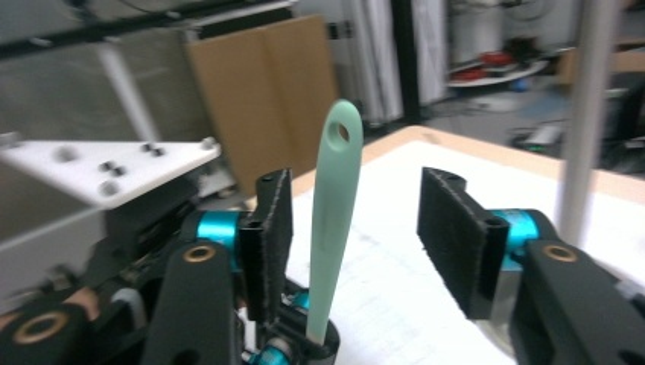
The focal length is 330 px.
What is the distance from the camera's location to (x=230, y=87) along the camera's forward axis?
69.50 inches

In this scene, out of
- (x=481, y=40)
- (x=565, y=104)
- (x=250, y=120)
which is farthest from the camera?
(x=481, y=40)

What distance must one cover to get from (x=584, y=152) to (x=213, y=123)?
179.5 centimetres

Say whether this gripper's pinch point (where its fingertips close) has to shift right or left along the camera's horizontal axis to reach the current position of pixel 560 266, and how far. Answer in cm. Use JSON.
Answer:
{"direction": "right", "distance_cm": 3.5}

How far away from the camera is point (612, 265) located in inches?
12.59

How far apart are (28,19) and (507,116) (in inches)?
101.67

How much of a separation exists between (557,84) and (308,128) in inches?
84.47

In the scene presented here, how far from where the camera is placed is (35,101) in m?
1.979

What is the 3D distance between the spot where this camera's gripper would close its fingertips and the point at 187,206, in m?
0.123

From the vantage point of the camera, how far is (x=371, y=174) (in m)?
0.591

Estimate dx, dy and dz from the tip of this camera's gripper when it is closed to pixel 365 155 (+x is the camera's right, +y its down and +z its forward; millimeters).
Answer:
(82, -61, 581)

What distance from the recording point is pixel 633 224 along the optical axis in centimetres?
36.0

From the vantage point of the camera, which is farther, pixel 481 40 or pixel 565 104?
pixel 481 40

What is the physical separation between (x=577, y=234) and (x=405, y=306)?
16.2cm

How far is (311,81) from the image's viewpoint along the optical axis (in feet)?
6.438

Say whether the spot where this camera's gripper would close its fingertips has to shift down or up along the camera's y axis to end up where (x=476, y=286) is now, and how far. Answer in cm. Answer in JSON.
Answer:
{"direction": "down", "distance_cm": 1.7}

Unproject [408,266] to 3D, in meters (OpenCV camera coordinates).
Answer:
(0.099, 0.097, 0.378)

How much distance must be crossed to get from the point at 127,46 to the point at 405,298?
2.396 metres

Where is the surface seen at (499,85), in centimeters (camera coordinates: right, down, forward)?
(157.0, -85.0, 290.9)

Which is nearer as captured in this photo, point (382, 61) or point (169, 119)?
point (382, 61)

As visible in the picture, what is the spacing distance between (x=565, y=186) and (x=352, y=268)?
0.767ft

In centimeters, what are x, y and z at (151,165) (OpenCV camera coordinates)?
(-9.1, -0.9, 17.5)

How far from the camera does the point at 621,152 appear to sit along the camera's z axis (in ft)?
4.621

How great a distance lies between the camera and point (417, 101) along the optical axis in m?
1.461

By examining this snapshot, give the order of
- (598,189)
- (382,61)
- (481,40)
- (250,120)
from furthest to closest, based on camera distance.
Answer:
(481,40) > (250,120) > (382,61) > (598,189)

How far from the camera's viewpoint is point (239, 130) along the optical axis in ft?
6.112

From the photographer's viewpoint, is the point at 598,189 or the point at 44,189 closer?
the point at 598,189
